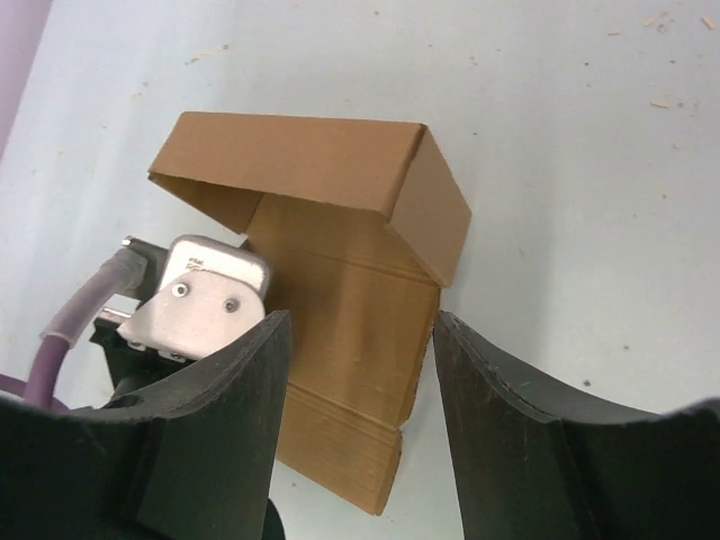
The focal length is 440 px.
Query: Report the depth value at the box at (326, 169).
a: 219 millimetres
b: 59 millimetres
c: 113 millimetres
d: 424 millimetres
Result: a
Query: What's the lateral misalignment of the box at (326, 169) relative to the jaws? I need it in millimetres.
Result: Left by 17 millimetres
